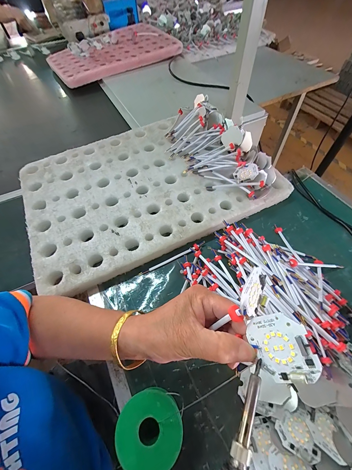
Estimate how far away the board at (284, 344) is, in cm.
15.7
